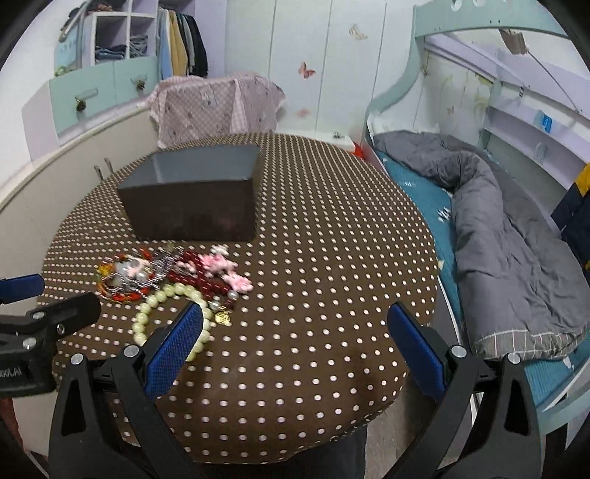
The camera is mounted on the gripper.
- range to the point at x=242, y=81: 33.8 in
- range to the box at pixel x=192, y=195: 7.1 in
- range to the point at x=365, y=76: 50.1 in
